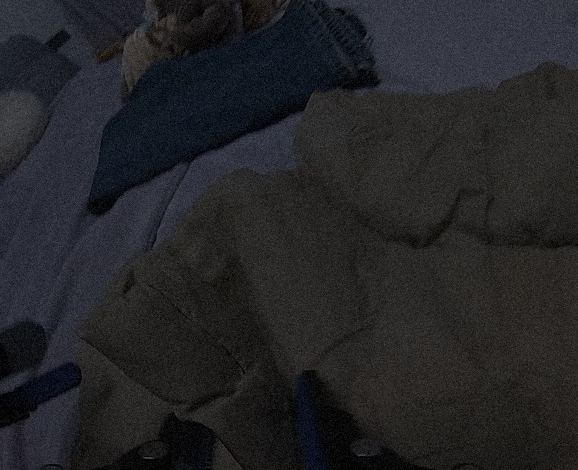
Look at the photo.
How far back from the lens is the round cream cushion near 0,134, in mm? 854 mm.
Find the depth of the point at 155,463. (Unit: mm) Roughly 63 mm from the viewpoint.
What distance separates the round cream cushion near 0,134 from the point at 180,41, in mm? Close to 843 mm.
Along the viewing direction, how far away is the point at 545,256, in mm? Depth: 146 mm.
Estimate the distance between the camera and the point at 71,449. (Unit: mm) Estimated at 246 mm.
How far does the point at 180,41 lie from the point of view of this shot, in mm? It's roughly 509 mm from the lens.
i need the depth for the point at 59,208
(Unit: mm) 541 mm or so.
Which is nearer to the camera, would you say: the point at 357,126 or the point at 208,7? The point at 357,126.
